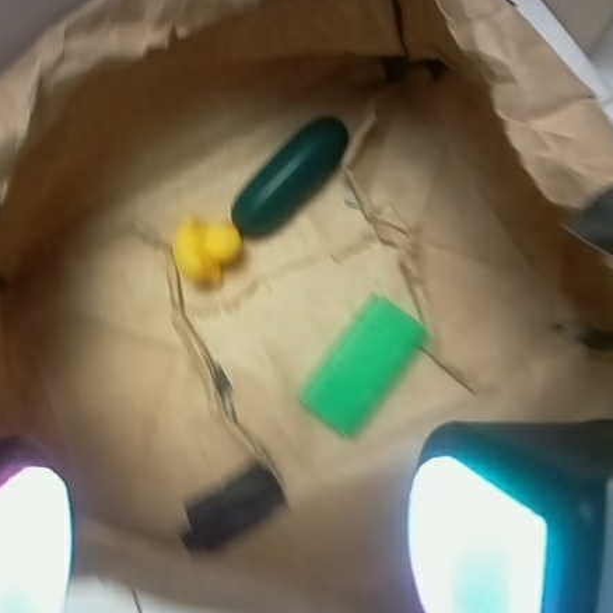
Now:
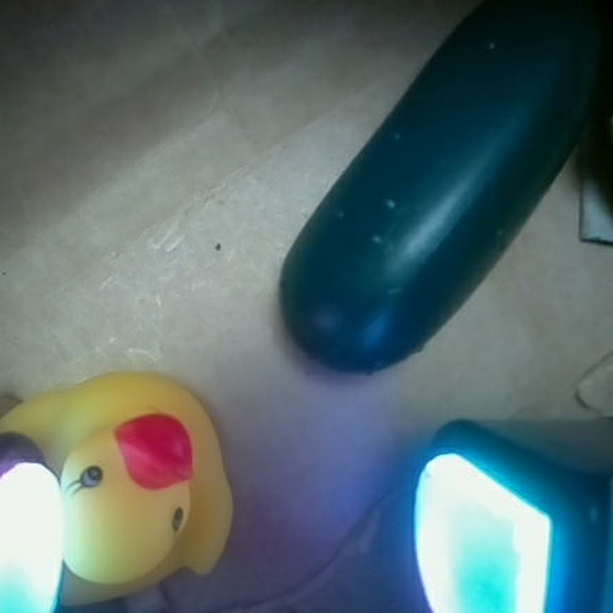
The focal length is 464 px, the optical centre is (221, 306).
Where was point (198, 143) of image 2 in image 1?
[230, 177]
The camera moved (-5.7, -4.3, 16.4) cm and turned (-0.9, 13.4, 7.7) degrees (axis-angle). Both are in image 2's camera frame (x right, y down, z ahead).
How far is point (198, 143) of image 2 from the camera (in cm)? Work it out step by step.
Match in image 1: (230, 177)
Lens distortion: small
Corrected for the turn = (230, 177) rotated by (0.9, -13.4, -7.7) degrees = (101, 173)
Shift in x = 101 - 198 = -97 px
Pixels from centre = 101 - 221 = -120 px
Depth = (focal length × move right - pixels from centre × move ahead) / shift = (464 × (-5.7) - (-120) × 16.4) / (-97) = (-2644.8 - (-1968)) / (-97) = -676.8 / (-97) = 7.0 cm
